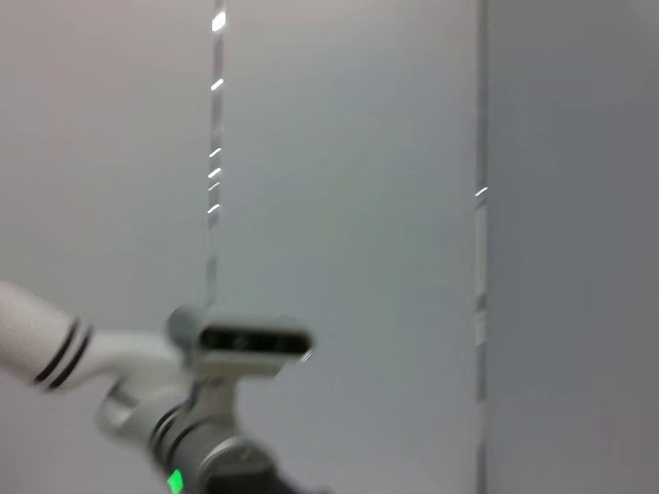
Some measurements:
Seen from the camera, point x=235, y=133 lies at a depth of 33.9 in.
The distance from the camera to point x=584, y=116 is 31.8 in.
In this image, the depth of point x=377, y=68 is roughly 36.4 in.
